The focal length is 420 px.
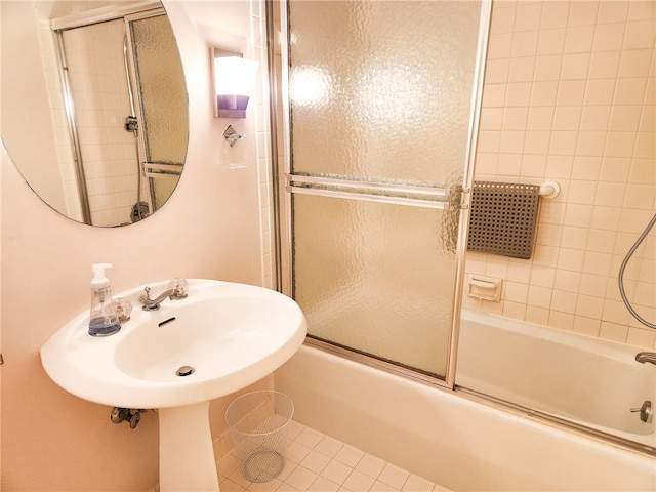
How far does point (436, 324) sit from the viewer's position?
146 cm

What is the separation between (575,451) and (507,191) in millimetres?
1175

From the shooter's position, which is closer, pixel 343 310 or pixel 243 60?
pixel 243 60

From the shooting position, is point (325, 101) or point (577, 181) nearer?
point (325, 101)

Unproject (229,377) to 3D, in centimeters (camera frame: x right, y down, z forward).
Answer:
(-22, 29, 91)

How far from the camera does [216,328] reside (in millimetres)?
1343

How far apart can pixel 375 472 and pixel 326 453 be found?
22cm

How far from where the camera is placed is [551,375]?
1.99 meters

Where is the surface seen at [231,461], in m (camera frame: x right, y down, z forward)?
(-0.39, 0.88, 1.70)

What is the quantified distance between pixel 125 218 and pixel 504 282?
72.6 inches

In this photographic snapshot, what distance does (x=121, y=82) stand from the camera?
1163mm

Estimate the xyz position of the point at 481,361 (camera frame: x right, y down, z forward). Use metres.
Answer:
(0.79, 0.59, 2.14)

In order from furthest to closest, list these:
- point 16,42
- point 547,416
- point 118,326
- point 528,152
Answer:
point 528,152
point 547,416
point 118,326
point 16,42

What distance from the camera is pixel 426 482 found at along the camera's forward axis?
1.60m

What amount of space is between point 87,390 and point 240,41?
1.21 m

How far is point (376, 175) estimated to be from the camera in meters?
1.43

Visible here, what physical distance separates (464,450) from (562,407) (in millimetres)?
753

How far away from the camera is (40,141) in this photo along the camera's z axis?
3.25 feet

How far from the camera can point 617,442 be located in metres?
1.26

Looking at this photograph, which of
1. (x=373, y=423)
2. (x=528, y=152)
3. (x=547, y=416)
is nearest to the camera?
(x=547, y=416)

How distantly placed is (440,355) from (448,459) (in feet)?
1.30

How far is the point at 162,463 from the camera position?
1166mm

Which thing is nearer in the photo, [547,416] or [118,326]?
[118,326]
